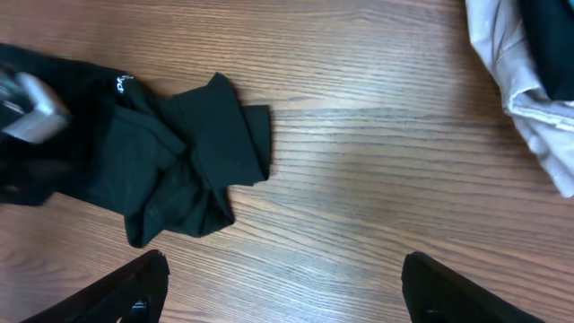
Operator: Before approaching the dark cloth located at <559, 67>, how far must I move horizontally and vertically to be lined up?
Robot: 162 mm right, 50 mm up
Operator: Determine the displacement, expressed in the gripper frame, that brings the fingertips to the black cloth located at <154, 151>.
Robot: 151 mm left, 58 mm down, 235 mm forward
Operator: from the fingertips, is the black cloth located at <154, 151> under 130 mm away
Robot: nope
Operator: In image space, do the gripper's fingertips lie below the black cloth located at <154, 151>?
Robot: yep
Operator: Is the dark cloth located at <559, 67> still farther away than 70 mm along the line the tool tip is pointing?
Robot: yep
